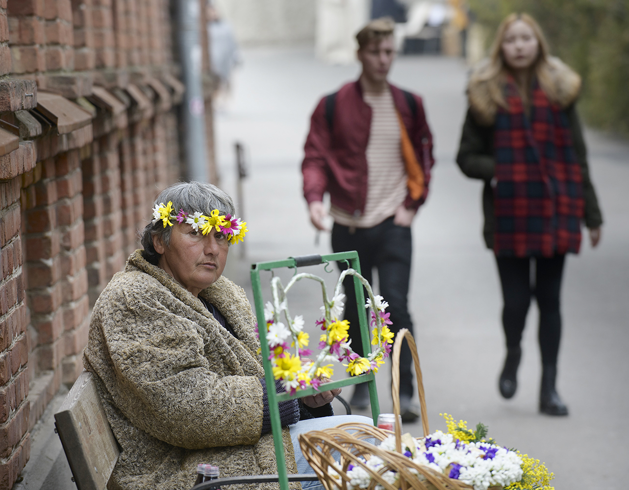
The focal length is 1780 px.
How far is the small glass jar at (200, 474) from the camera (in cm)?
462.9
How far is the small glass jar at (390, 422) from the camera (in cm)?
478.5
